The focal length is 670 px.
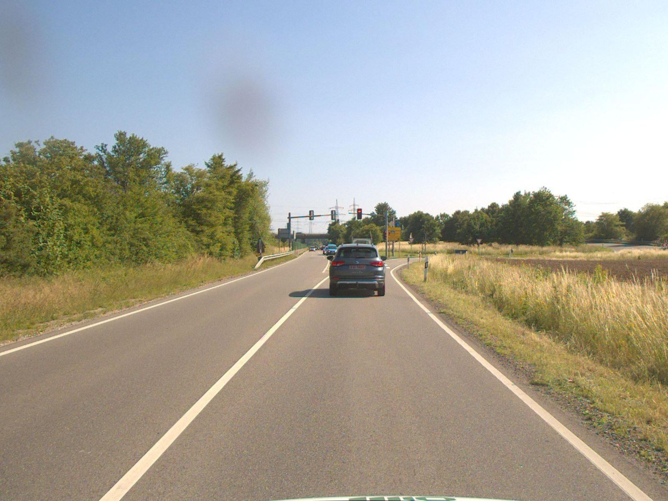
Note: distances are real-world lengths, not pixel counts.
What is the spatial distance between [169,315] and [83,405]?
8.49 metres

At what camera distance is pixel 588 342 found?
11271 millimetres

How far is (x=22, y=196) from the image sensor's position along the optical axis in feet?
65.0

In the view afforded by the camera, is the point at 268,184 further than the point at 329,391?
Yes

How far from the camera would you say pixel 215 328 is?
498 inches

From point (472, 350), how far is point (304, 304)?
8.38 meters

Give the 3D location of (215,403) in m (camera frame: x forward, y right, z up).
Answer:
(6.68, -1.16, -1.43)

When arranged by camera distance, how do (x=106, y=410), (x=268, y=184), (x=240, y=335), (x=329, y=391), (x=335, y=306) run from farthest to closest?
(x=268, y=184), (x=335, y=306), (x=240, y=335), (x=329, y=391), (x=106, y=410)

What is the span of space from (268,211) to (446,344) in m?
61.3

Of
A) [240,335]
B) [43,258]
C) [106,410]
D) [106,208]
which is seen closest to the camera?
[106,410]

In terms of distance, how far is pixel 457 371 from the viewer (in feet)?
27.7

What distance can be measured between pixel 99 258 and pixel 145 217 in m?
5.61

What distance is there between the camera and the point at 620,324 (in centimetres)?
1041

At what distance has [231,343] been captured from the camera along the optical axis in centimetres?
1064

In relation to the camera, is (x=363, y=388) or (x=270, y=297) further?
(x=270, y=297)

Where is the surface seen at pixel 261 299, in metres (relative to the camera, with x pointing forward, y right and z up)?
(19.28, -2.06, -1.34)

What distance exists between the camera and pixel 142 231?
94.6 ft

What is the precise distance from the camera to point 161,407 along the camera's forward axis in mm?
6522

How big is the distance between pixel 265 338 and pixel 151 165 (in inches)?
1252

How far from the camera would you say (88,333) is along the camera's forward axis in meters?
11.8

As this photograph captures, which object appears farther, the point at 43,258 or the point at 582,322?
the point at 43,258

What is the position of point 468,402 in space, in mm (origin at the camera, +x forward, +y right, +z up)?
(6712, 1350, -1449)

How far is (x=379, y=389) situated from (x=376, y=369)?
1190mm
